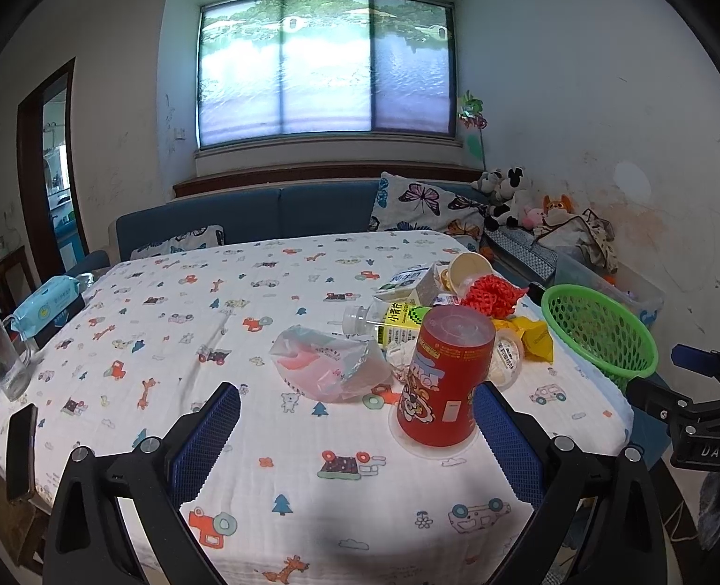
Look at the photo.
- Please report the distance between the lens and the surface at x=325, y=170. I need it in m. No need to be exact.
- 1.61 m
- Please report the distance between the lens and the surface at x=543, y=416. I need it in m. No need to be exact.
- 0.24 m
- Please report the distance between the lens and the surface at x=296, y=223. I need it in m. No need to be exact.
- 1.42 m
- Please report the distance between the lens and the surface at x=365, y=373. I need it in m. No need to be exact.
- 0.26 m
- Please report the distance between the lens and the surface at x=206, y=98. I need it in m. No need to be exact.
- 1.64 m
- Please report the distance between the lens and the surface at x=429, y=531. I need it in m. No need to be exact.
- 0.16 m
